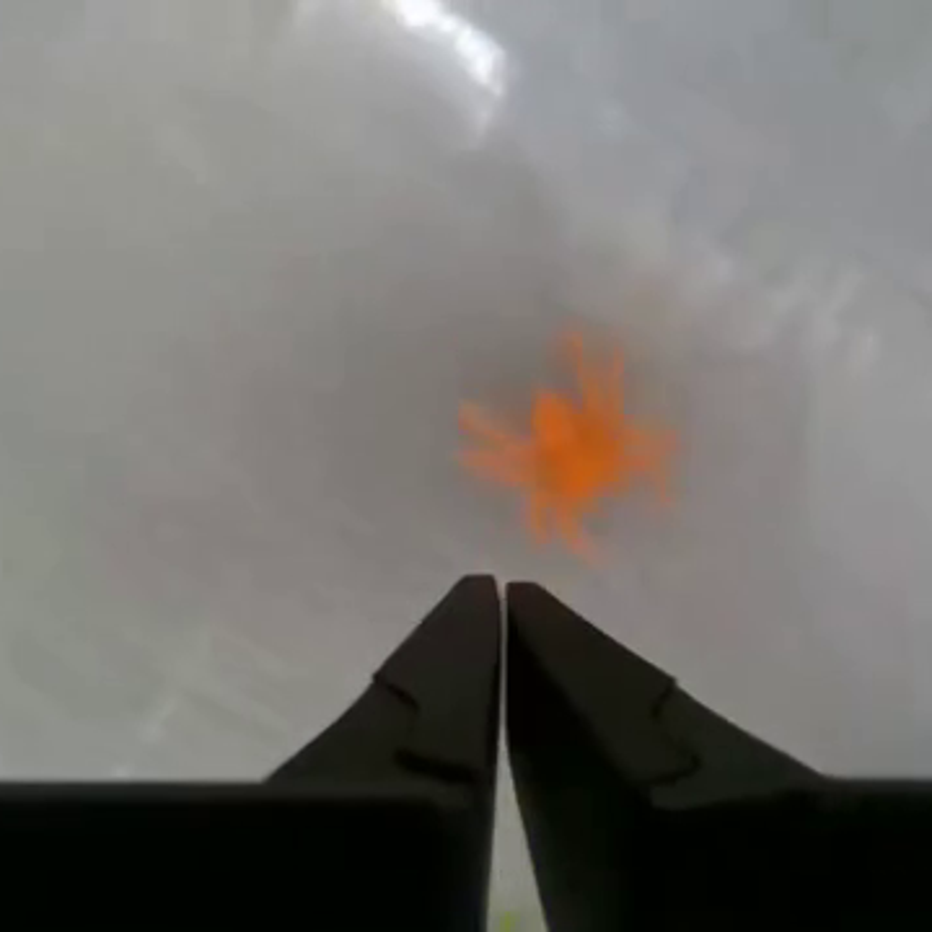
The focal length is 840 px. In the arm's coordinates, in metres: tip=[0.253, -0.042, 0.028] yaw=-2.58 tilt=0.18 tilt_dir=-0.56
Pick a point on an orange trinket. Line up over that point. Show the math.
Orange trinket: pixel (570, 449)
Where the gripper would land: (511, 566)
Gap right in the image ≈ 0.008 m
Gap up in the image ≈ 0.019 m
Image right, in the arm's axes = (cos(yaw), sin(yaw)) = (cos(-2.58), sin(-2.58)) = (-0.846, -0.533)
Image up, in the arm's axes = (-sin(yaw), cos(yaw)) = (0.533, -0.846)
Move = gap right × image right + gap up × image up = 0.008 × (-0.846, -0.533) + 0.019 × (0.533, -0.846) = (0.003, -0.020) m
Goal = tip + move = (0.253, -0.042) + (0.003, -0.020) = (0.256, -0.062) m
Distance to move = √(0.003² + (-0.020)²) = 0.02022 m
Lined up to begin with (within 0.02 m)? 0.02022 ≥ 0.02, so no
